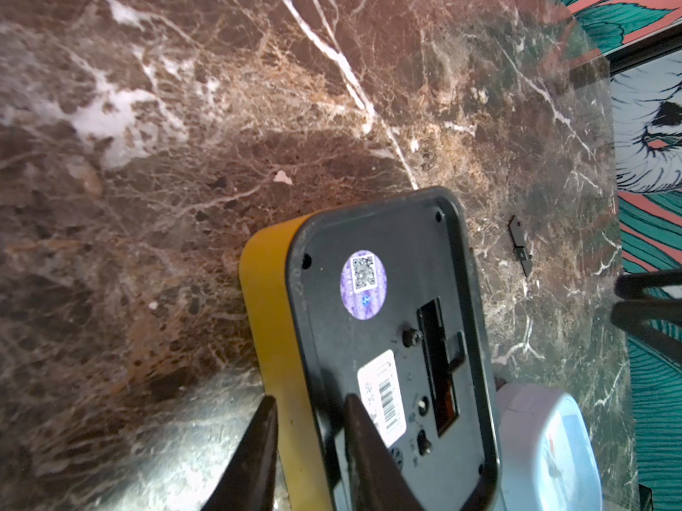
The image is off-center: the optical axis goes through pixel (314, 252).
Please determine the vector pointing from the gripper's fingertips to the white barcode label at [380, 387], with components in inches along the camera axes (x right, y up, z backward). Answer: (1.0, 0.1, -0.4)
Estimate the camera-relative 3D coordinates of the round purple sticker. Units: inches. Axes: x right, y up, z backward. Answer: (0.8, -0.5, -4.1)
